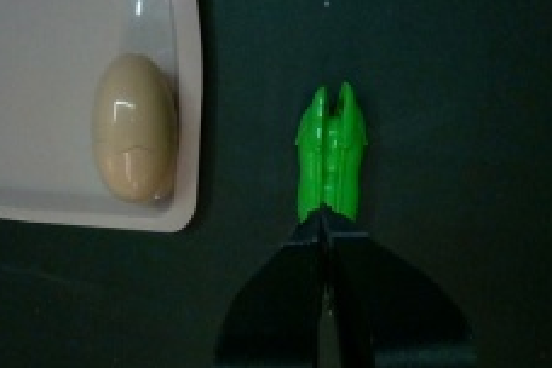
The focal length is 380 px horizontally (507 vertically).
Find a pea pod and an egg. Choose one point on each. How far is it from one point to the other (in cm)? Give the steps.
Pea pod: at (330, 148), depth ≈ 21.1 cm
Egg: at (129, 124), depth ≈ 19.3 cm
Difference across the image ≈ 10.4 cm
Depth difference = 21.1 - 19.3 = 1.8 cm
Total distance = sqrt(difference across the image^2 + depth difference^2) = sqrt(10.4^2 + 1.8^2) = 10.6 cm
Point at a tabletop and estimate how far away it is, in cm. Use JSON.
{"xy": [475, 69], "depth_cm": 20.6}
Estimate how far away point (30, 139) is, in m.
0.261
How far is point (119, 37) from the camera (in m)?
0.234
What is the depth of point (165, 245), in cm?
25.9
